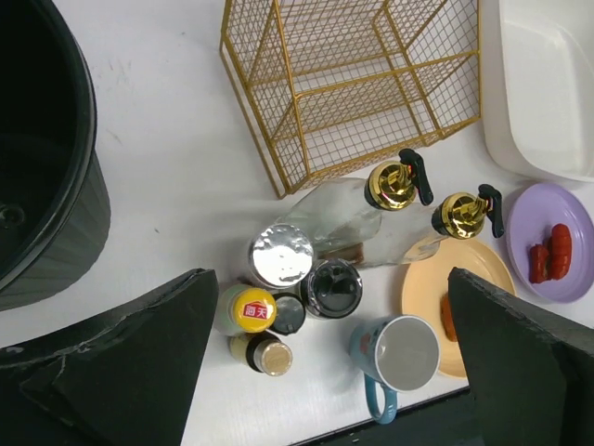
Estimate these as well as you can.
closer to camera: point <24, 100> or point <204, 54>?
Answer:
point <24, 100>
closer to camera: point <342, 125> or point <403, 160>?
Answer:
point <403, 160>
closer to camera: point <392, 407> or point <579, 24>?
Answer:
point <392, 407>
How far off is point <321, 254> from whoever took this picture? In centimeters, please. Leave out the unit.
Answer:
40.0
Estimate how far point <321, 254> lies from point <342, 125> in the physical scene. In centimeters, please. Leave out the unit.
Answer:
24.1
